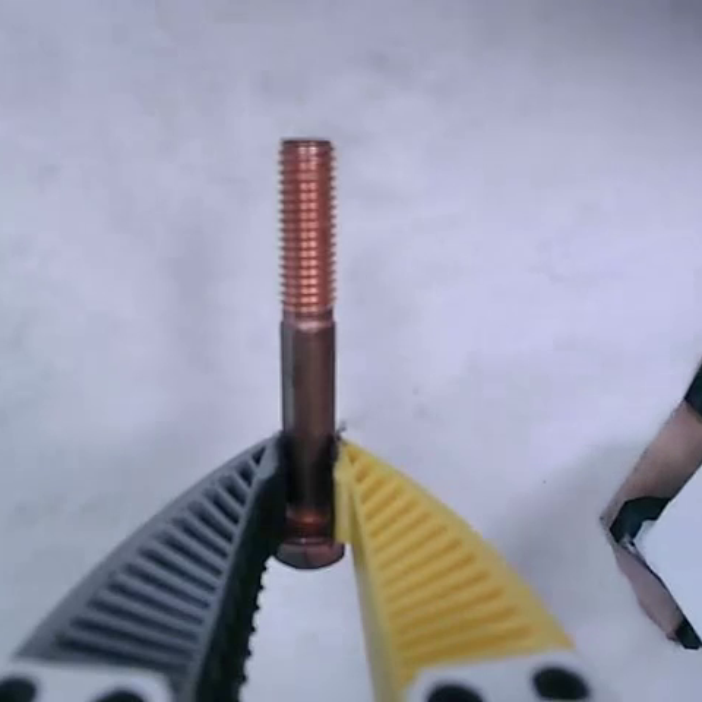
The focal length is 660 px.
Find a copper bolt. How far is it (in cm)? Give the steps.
Pixel: (307, 321)
Edge pixels: (310, 139), (310, 569)
Apparent size = 569 - 139 = 430 px
True size: about 7.7 cm
Distance = focal length * true size / apparent size = 660 * 7.7 / 430 = 11.8 cm
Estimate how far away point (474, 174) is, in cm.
17.2
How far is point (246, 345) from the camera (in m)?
0.188
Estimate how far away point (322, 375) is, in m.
0.119
